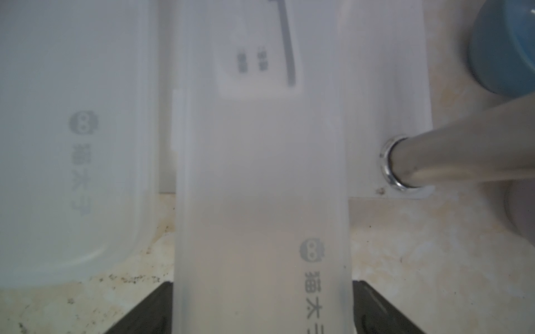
The left/right displacement of the outermost frosted case at (78,49) relative to the tool tip is 9 centimeters to the left.
The forward offset of the outermost frosted case at (78,49) from the gripper's fingertips along the tool axis is 5 centimeters.
According to the wrist camera, the outermost frosted case at (78,49) sits relative to the claw's center line at 10 centimeters up.
